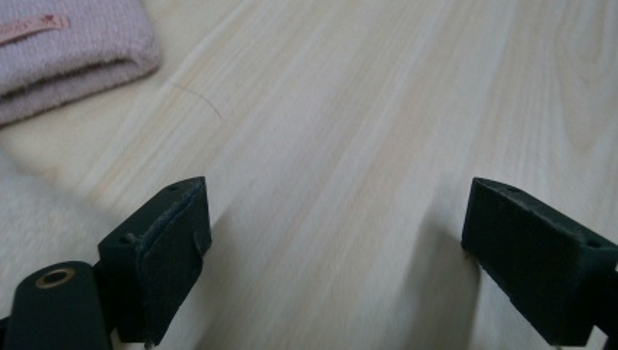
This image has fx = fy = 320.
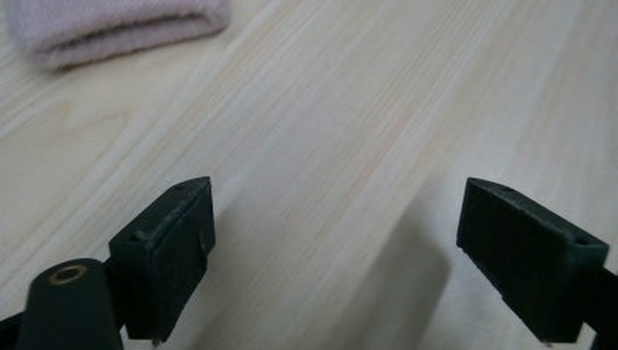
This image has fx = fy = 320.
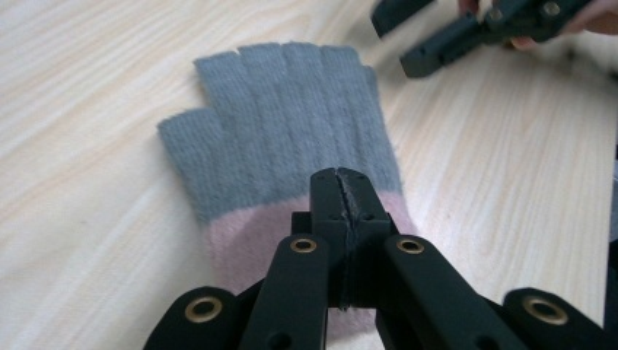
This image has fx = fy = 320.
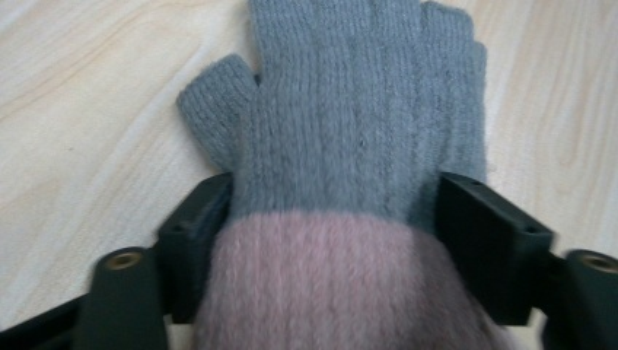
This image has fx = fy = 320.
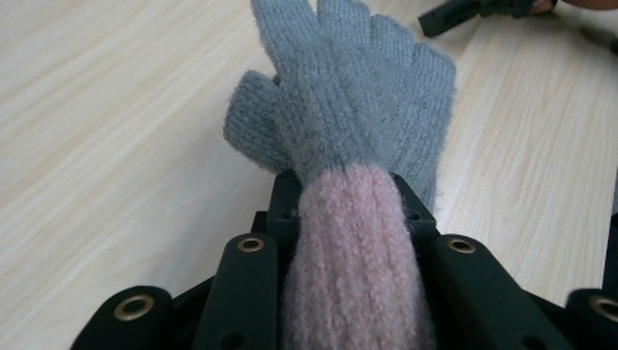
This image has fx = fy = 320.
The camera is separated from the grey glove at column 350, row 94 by 0.102 m.
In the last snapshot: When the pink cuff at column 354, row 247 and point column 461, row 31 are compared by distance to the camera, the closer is the pink cuff at column 354, row 247.
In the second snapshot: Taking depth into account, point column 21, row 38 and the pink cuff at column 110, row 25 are 0.029 m apart.
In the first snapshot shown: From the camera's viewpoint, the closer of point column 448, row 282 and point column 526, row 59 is point column 448, row 282.
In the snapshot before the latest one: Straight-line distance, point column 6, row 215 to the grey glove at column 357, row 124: 0.112 m.
